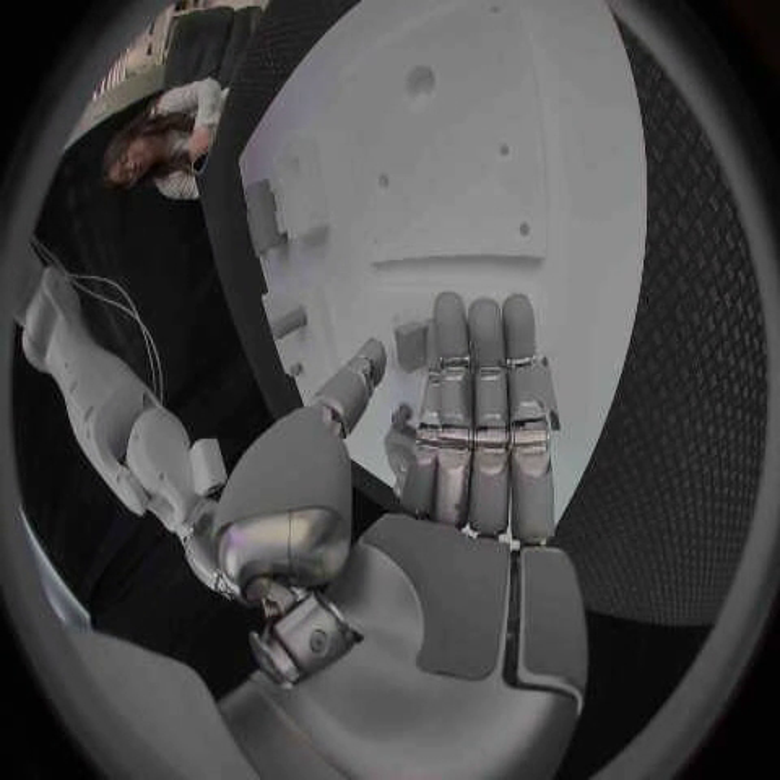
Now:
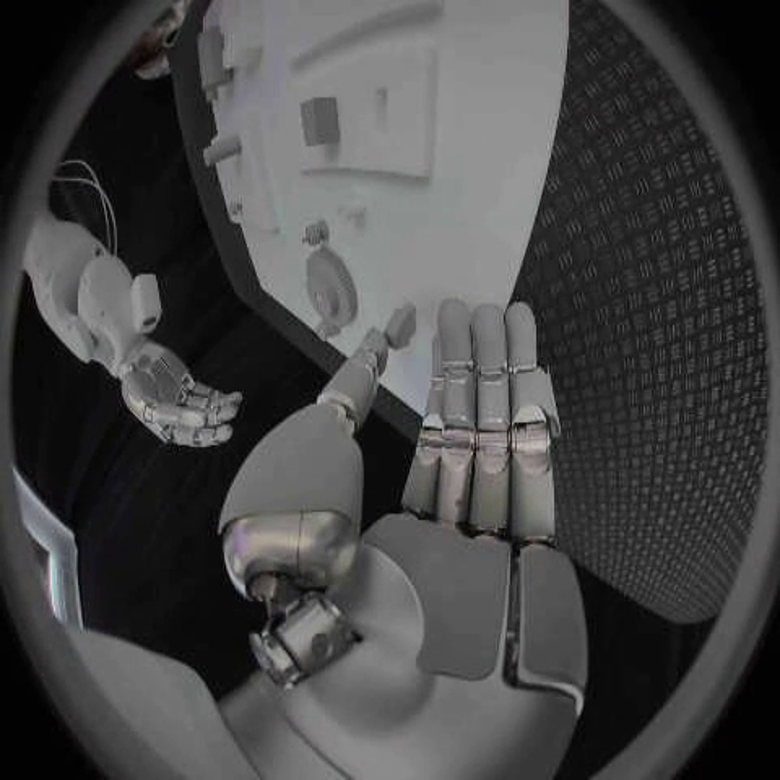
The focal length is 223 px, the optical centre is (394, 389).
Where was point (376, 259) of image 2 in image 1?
hidden
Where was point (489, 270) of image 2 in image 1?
[569, 454]
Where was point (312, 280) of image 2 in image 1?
[393, 454]
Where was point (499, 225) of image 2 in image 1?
[580, 426]
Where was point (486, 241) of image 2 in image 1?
[569, 437]
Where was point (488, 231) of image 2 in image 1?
[570, 430]
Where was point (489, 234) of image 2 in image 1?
[571, 432]
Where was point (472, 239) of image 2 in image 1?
[557, 436]
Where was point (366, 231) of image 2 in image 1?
hidden
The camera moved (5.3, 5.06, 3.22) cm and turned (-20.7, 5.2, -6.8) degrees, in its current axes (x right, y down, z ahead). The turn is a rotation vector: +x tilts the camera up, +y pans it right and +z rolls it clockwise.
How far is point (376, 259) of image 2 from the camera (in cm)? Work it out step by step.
Same point in image 1: hidden, so can't triangulate
Depth by eye ≈ 15.1 cm
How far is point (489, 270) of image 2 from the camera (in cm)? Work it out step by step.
Same point in image 1: (569, 454)
Lens distortion: too large to triangulate
Depth by eye ≈ 10.3 cm
